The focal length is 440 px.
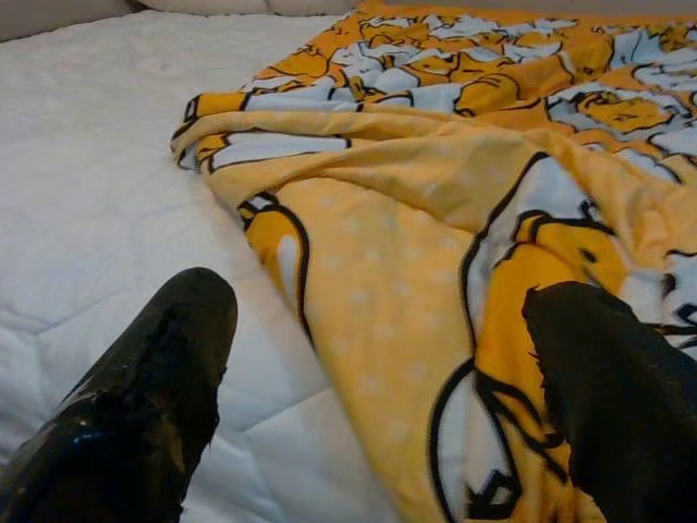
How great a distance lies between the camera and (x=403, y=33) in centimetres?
93.9

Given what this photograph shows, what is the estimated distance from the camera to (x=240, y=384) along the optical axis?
0.911ft

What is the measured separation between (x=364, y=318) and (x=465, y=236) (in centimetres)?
9.2

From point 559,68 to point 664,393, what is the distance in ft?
2.366

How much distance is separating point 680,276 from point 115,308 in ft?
1.198

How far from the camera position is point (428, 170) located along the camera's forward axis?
0.305m

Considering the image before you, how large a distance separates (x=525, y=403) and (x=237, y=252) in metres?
0.233

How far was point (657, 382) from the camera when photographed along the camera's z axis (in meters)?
0.064

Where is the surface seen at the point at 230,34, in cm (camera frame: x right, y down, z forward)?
(-26.8, -51.9, 102.2)

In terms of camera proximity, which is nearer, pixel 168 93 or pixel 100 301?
pixel 100 301

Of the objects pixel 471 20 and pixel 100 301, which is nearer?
pixel 100 301

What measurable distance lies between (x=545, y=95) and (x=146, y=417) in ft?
2.234

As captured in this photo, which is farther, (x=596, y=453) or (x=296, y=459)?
(x=296, y=459)

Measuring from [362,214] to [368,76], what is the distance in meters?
0.428

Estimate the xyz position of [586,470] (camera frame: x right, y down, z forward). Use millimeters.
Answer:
(42, 37, 77)

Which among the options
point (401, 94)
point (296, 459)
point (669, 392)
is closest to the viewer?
point (669, 392)

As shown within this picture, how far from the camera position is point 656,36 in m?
0.800

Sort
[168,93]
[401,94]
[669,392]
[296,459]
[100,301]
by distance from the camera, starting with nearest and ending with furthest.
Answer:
[669,392] < [296,459] < [100,301] < [401,94] < [168,93]

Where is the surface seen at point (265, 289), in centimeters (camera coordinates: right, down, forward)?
(-5.8, 2.2, 31.5)

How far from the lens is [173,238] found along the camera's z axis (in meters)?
0.373

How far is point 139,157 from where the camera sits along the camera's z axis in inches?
19.76

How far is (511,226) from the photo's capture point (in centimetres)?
28.2

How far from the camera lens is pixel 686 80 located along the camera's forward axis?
65.3 cm
